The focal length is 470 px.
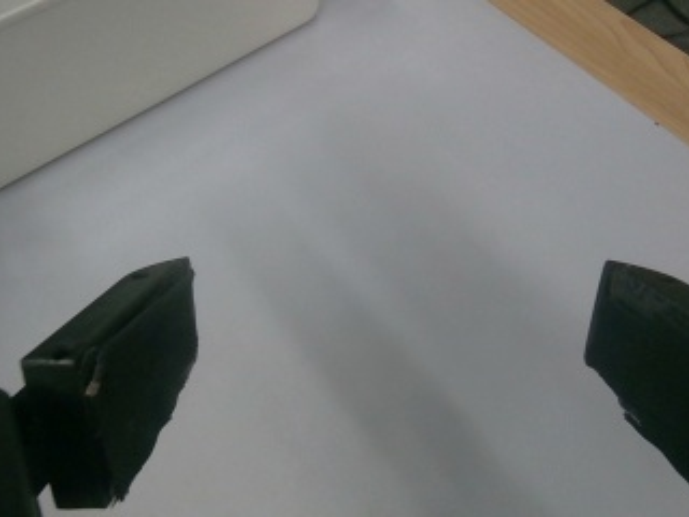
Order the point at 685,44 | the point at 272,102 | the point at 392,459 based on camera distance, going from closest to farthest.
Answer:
the point at 392,459 → the point at 272,102 → the point at 685,44

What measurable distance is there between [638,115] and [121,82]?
1.073 feet

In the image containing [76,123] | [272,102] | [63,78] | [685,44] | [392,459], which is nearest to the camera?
[392,459]

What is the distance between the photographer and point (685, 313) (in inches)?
2.85

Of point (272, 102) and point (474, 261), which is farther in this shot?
point (272, 102)

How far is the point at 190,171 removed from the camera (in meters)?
0.29

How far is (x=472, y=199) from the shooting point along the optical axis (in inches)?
11.09

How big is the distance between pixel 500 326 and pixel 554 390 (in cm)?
4.1

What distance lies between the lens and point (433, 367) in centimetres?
24.1

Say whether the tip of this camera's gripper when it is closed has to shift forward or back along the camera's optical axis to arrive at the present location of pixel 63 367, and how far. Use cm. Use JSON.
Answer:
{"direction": "back", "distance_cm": 6.1}

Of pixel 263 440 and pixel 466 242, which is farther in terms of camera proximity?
pixel 466 242

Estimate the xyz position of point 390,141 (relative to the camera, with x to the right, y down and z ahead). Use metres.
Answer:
(0.030, -0.075, 0.299)

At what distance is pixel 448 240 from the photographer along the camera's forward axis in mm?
270

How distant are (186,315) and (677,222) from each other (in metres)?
0.30

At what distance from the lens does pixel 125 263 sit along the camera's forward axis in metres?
0.27

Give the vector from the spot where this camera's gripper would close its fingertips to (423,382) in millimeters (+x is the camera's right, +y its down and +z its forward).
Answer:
(31, 56, 125)

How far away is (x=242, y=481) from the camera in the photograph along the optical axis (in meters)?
0.22

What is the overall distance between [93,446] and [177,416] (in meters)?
0.19

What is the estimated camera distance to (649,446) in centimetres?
22.5

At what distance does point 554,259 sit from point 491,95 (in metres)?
0.12

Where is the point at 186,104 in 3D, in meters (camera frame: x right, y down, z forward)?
(-0.105, -0.103, 0.311)

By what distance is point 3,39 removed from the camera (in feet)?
0.71

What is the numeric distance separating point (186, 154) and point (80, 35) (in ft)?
0.27

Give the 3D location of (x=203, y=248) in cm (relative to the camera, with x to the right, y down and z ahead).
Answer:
(-8.1, -0.6, 26.8)

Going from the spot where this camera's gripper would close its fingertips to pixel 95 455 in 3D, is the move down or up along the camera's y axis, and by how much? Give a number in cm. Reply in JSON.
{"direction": "down", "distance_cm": 1.7}

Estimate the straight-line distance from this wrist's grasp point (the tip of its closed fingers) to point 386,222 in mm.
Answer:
166

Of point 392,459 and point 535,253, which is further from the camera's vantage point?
point 535,253
